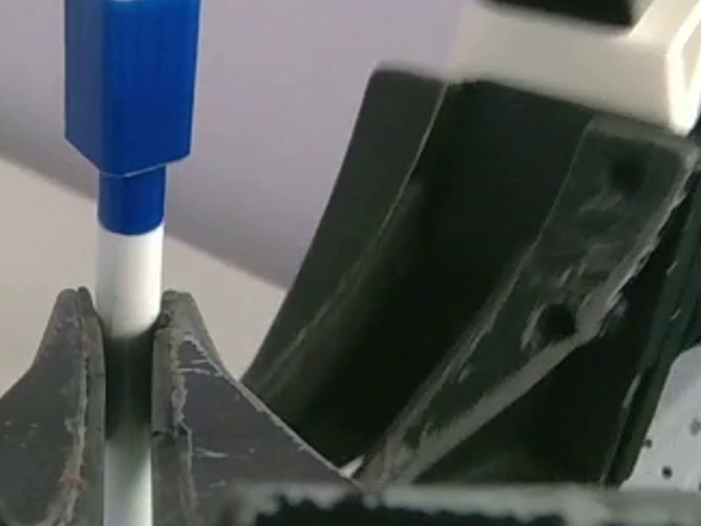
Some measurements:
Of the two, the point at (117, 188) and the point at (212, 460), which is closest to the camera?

point at (212, 460)

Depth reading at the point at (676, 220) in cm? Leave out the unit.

20.2

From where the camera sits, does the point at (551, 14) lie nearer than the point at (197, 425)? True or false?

false

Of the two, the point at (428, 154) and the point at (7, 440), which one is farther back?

point at (428, 154)

